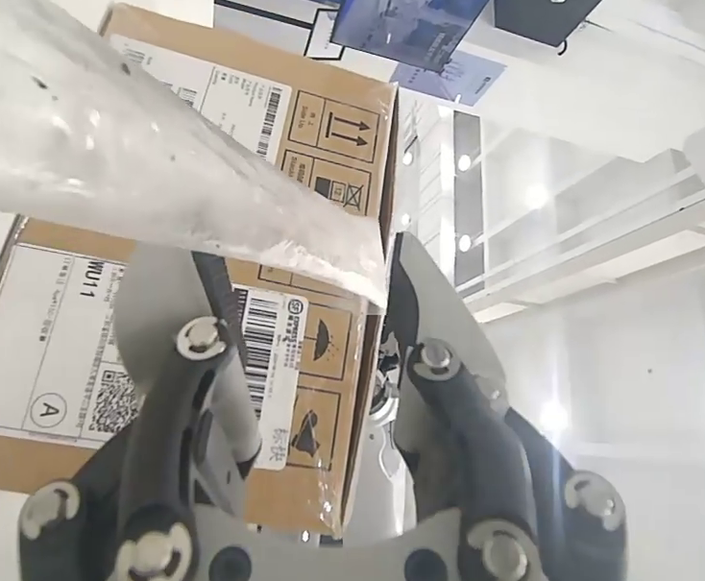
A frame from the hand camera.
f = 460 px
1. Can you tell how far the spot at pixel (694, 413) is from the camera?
about 4.080 metres
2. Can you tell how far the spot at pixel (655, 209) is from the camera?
about 4.320 metres
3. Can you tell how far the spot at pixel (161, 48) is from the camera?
about 0.220 metres
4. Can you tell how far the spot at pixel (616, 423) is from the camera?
about 4.646 metres
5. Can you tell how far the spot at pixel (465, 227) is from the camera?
about 5.875 metres
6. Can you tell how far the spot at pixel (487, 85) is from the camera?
about 3.728 metres
